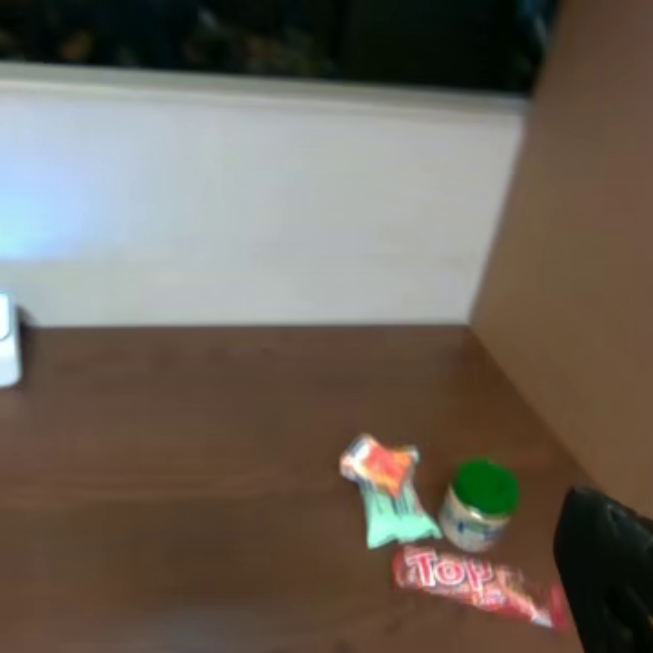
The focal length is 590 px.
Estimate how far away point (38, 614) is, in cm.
55.4
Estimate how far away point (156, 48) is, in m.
0.784
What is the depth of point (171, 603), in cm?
57.3
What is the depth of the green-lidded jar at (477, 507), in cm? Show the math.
Actual span ≈ 9.8 cm
Edges: (459, 545), (498, 465)
Span in the image = sqrt((498 - 459)^2 + (545 - 465)^2) = 89 px
Distance = focal length * actual span / span in the image = 590 * 9.8 / 89 = 65.0 cm
